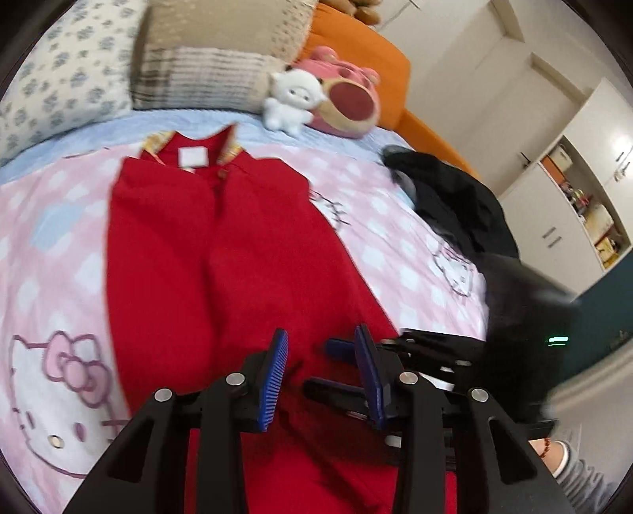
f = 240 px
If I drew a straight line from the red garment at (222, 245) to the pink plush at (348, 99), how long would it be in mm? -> ~579 mm
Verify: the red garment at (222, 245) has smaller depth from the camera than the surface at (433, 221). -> Yes
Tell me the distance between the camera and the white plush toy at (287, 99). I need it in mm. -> ~450 mm
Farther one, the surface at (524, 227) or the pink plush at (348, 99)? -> The surface at (524, 227)
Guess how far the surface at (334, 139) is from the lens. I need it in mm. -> ~613 mm
